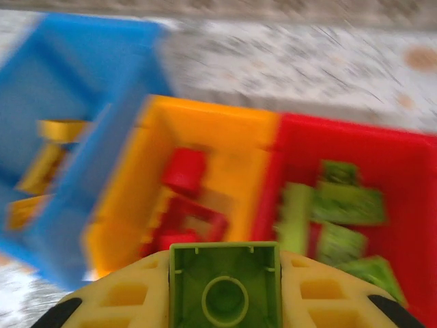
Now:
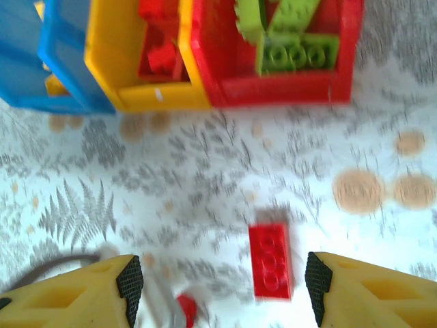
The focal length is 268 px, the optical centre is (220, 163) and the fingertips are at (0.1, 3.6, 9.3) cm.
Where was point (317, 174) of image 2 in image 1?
out of view
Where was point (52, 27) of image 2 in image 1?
[68, 197]
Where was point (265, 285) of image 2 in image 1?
out of view
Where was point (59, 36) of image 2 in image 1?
[68, 203]
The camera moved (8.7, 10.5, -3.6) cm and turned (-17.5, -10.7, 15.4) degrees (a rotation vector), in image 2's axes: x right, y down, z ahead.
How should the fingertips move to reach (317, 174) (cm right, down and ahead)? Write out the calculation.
In image 1: out of view, so can't triangulate
Depth ≈ 24.0 cm
Right of the camera = (x - centre x) × depth / focal length = (317 - 220) × 24.0 / 268 = 8.7 cm
Down from the camera = (y - centre y) × depth / focal length = (174 - 163) × 24.0 / 268 = 1.0 cm
Offset = (right, down, depth) - fingertips = (8.7, 1.0, 24.0) - (0.1, 3.6, 9.3) = (8.6, -2.6, 14.7) cm
Between the fingers? no
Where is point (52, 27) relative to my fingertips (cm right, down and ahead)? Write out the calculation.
In image 1: (68, 197)
Lens distortion: small
Corrected for the turn = (68, 197) rotated by (17.5, 10.7, -15.4) degrees = (132, 145)
Disparity in y = 145 - 27 = 118 px
Pixels from centre = 145 - 163 = -18 px
Depth = (focal length × move down - pixels from centre × move ahead) / disparity = (268 × 10.5 - (-18) × (-3.6)) / 118 = (2814 - 64.8) / 118 = 2749.2 / 118 = 23.3 cm
Right of the camera ≈ -14.9 cm
Down from the camera ≈ -12.0 cm
Offset = (right, down, depth) - fingertips = (-14.9, -12.0, 23.3) - (0.1, 3.6, 9.3) = (-15.0, -15.6, 14.0) cm
Between the fingers? no
